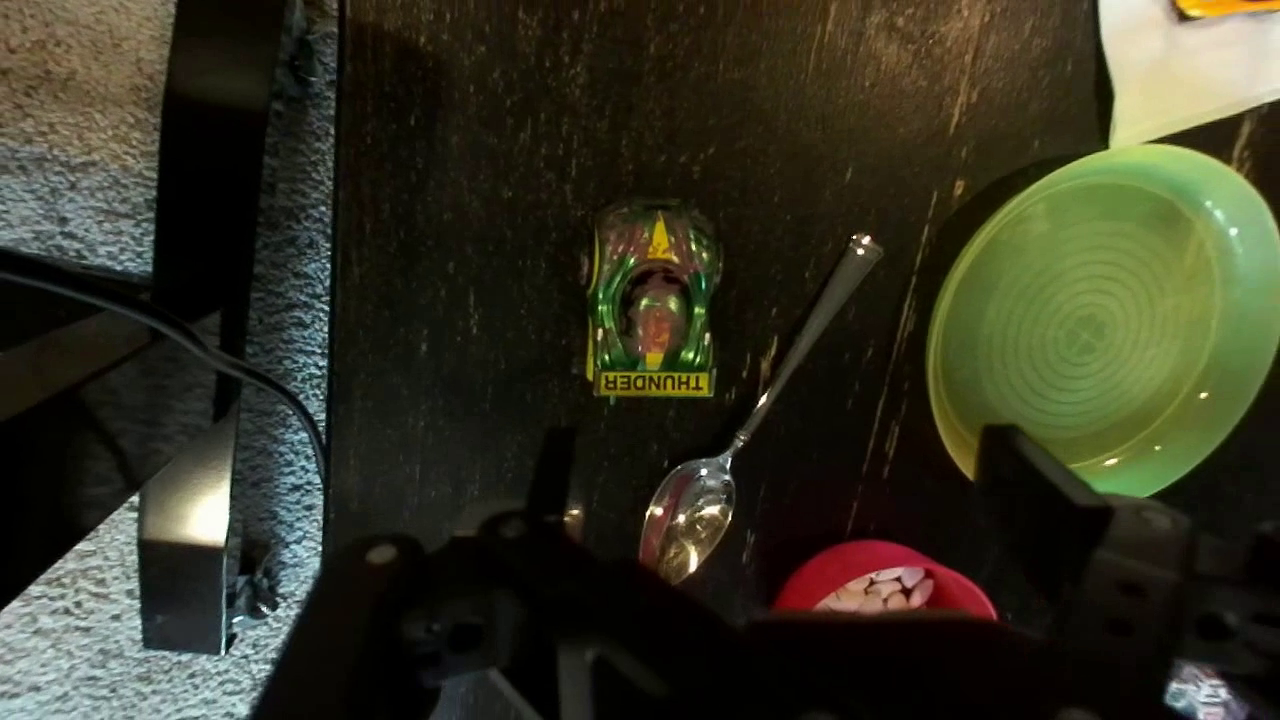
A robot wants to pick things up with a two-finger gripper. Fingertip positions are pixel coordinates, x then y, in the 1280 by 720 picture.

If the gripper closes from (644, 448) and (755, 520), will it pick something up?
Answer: Yes

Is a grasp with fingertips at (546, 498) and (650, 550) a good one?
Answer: No

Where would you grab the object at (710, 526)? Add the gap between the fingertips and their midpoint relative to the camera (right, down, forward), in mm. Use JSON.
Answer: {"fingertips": [[646, 465], [743, 520]], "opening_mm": 61, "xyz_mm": [26, 65, 370]}

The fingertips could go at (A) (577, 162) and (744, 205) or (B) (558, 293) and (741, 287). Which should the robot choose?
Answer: B

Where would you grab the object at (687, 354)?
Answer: [[562, 281], [732, 303]]

